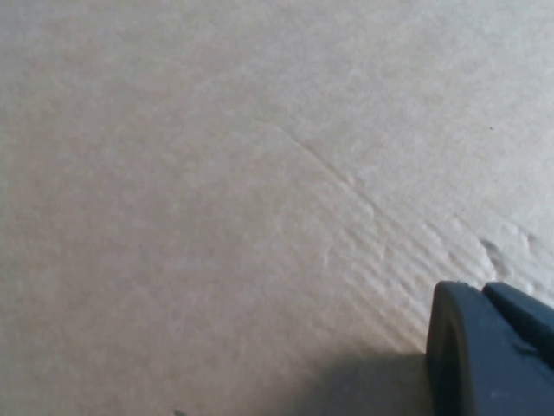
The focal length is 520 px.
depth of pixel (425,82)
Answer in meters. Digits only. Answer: 0.186
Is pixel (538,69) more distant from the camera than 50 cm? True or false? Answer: false
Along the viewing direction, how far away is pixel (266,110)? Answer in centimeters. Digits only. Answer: 16.8
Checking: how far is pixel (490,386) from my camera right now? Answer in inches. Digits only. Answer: 3.1
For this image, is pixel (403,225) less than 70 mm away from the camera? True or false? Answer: false
